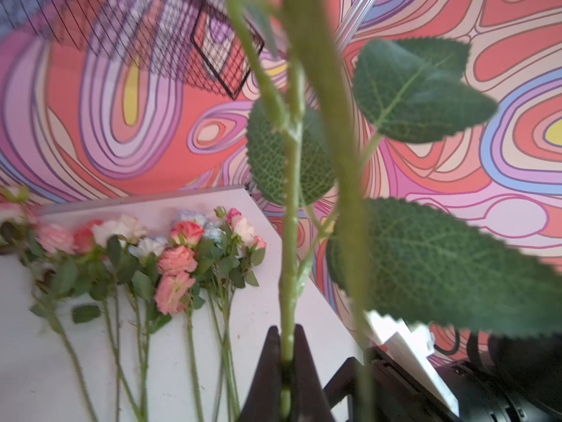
**Question:** Where along the depth axis is point (169,259), counting from the camera? Answer in a sentence.
**Answer:** The camera is 0.465 meters from point (169,259).

**Question:** how far point (74,302) from point (275,350)
Tell me briefly.
**Answer:** About 0.475 meters.

**Question:** Say the depth of point (74,302). Tell me briefly.
**Answer:** Approximately 0.394 meters.

**Question:** At what distance from the camera does point (375,170) appear? Answer in a sentence.
**Answer:** I'd estimate 0.655 meters.

